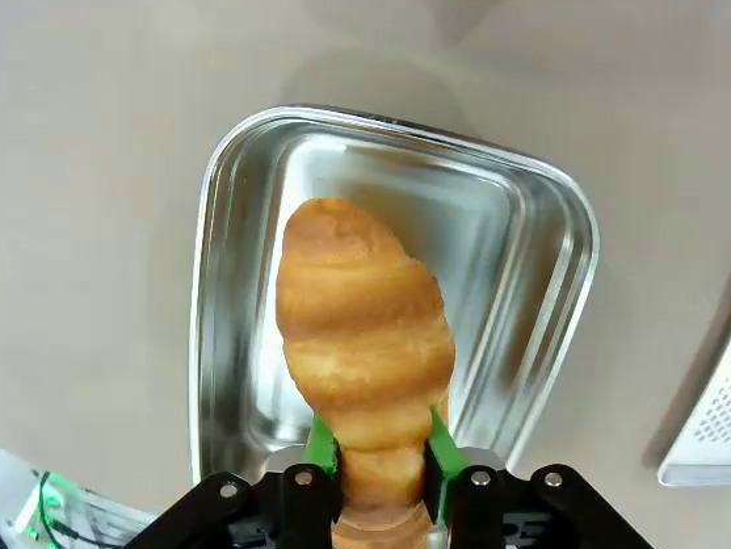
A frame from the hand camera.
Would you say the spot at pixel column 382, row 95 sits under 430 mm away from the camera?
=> Yes.
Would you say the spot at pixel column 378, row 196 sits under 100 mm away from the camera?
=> No.
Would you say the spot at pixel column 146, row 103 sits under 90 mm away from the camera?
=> No.
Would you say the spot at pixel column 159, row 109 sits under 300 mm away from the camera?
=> Yes.
